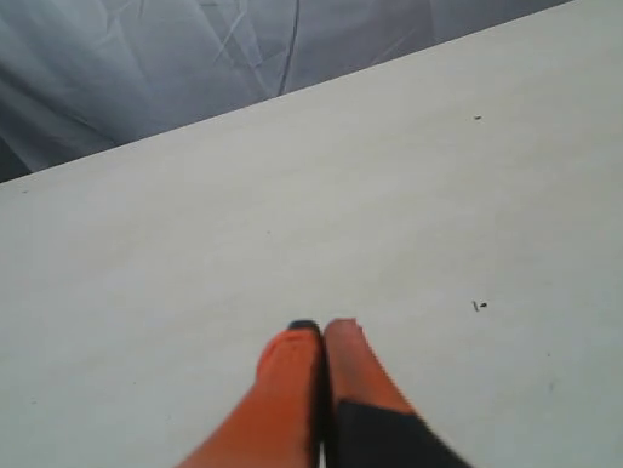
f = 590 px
**Compute the depth of the spot at pixel (207, 56) in camera coordinates. Tell me briefly.**
The estimated depth of the spot at pixel (207, 56) from the camera is 78.0 cm.

**Compute the depth of the spot at pixel (276, 120) in camera coordinates. Tell me briefly.**
The estimated depth of the spot at pixel (276, 120) from the camera is 63.1 cm.

**Compute the depth of the spot at pixel (1, 40) in camera coordinates. Tell me briefly.**
The estimated depth of the spot at pixel (1, 40) from the camera is 77.6 cm.

